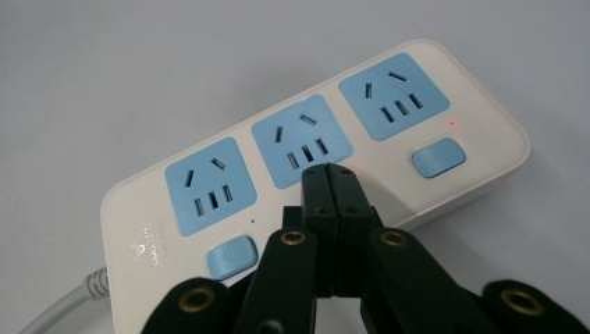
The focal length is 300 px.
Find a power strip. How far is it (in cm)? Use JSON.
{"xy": [402, 121], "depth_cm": 12.0}
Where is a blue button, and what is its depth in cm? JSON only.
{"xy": [441, 156], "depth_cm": 11.2}
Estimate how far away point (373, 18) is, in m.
0.180
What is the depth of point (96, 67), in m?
0.217
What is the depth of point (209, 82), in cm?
18.7
